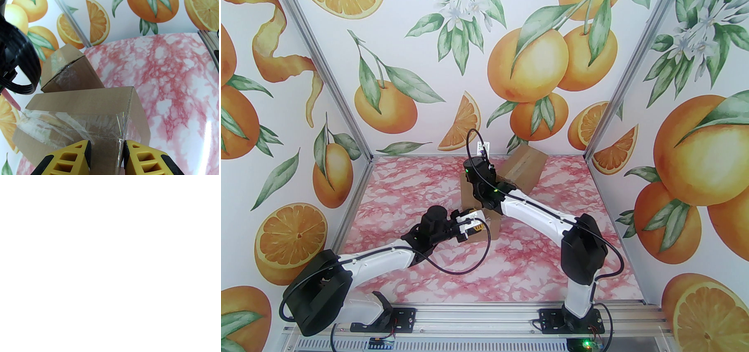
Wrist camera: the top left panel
Find which of the express box at column 82, row 102 and the spot at pixel column 77, row 124 lies farther from the camera.

The express box at column 82, row 102.

What depth would a depth sensor at the camera report for the spot at pixel column 163, row 92? Report lengths in centimetres.

About 28.6 cm.

How far away from the viewer does the spot at pixel column 113, row 166 sit? Report lengths in centimetres.

About 7.9 cm.

Length of the straight line joining the express box at column 82, row 102 and the spot at pixel column 163, row 92? Report lengths in centimetres.

About 23.5 cm.

Depth ordering question: the spot at pixel column 33, row 128 in front of the spot at pixel column 151, row 69 relative to the camera?

Yes.

